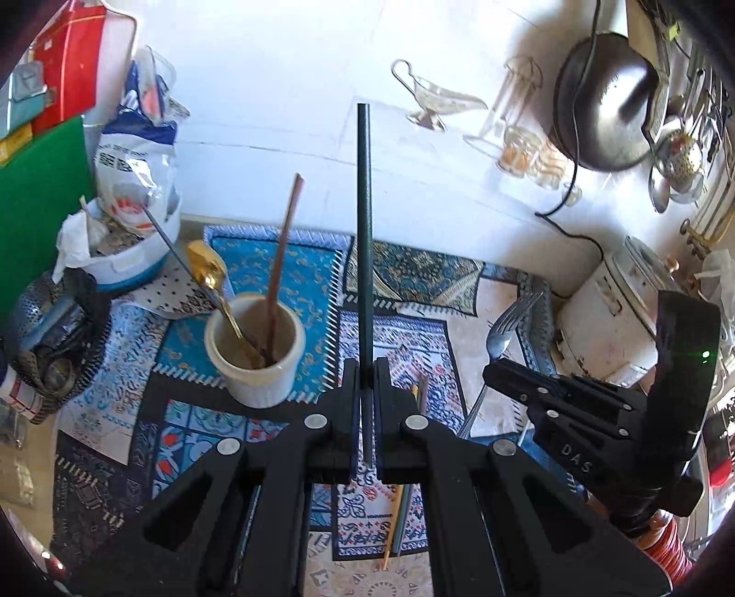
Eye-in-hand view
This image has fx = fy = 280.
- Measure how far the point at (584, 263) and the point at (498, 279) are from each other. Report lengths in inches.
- 8.7 inches
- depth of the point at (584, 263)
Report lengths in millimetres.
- 470 millimetres
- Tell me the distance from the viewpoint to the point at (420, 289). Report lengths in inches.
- 18.6 inches
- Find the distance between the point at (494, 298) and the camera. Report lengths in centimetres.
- 48.9 centimetres
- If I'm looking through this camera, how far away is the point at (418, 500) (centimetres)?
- 24.6 centimetres
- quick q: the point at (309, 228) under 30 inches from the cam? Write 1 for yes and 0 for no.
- 1
